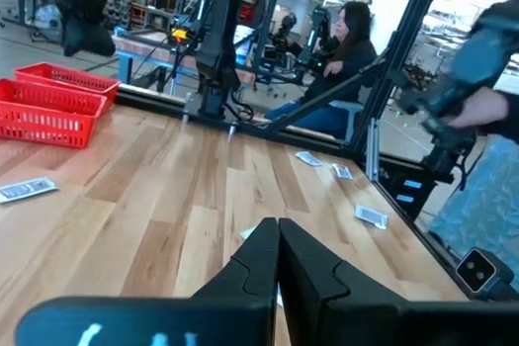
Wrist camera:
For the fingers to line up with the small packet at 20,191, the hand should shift 10.8in to the left.
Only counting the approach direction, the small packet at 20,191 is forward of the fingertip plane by 9.3in.
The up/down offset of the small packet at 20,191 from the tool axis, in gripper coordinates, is 3.1in down.
